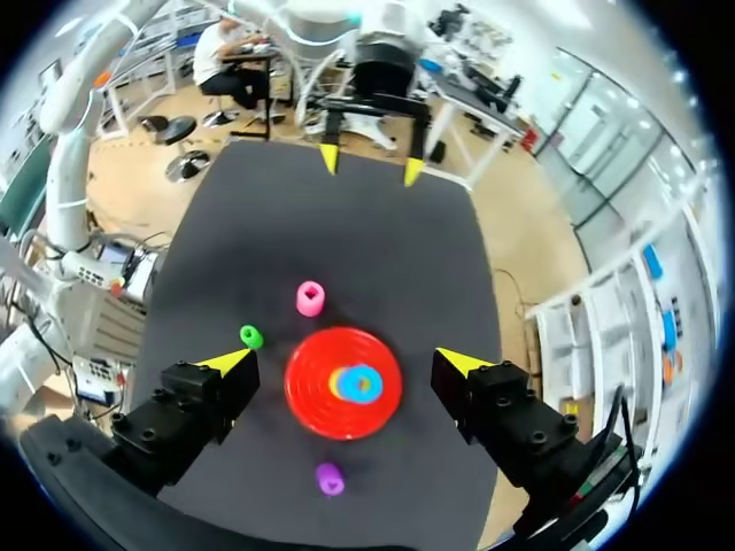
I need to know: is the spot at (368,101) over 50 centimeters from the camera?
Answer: Nope
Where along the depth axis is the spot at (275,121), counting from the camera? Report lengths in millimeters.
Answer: It's roughly 1755 millimeters from the lens.
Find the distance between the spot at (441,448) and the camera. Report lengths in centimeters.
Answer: It's roughly 30.3 centimeters from the lens.
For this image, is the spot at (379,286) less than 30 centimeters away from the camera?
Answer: Nope
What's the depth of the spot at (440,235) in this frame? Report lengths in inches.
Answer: Approximately 19.9 inches.
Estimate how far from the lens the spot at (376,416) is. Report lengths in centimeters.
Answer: Depth: 29.9 centimeters.
